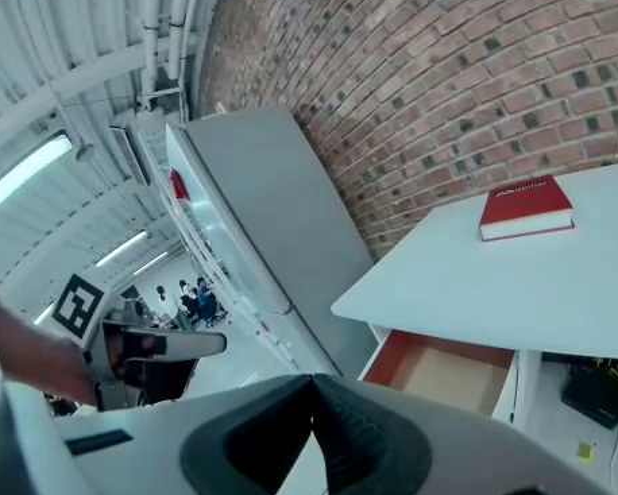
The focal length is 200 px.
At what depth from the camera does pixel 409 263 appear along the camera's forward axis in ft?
1.393

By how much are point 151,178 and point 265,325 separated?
273.7cm

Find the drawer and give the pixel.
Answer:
(456,374)

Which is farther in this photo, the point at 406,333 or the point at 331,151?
the point at 331,151

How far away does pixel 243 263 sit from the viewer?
30.10 inches

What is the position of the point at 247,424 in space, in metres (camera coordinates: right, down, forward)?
(-0.020, 0.055, 0.049)

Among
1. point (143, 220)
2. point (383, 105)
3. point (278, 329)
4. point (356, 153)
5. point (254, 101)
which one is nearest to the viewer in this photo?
point (383, 105)

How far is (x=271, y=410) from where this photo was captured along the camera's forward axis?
0.060 m

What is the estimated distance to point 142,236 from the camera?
3.405 m

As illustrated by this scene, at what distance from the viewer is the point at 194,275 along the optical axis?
4.443 m

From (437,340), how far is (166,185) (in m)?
1.458

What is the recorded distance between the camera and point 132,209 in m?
3.100

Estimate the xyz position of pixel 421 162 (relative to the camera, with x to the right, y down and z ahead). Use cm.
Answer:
(41.2, -32.6, 68.5)

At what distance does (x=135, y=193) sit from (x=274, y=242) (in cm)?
355.9

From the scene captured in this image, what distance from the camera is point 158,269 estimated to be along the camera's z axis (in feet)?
13.451

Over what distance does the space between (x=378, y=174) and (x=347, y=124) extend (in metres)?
0.258

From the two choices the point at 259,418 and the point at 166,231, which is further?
the point at 166,231

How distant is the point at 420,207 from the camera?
0.773 metres
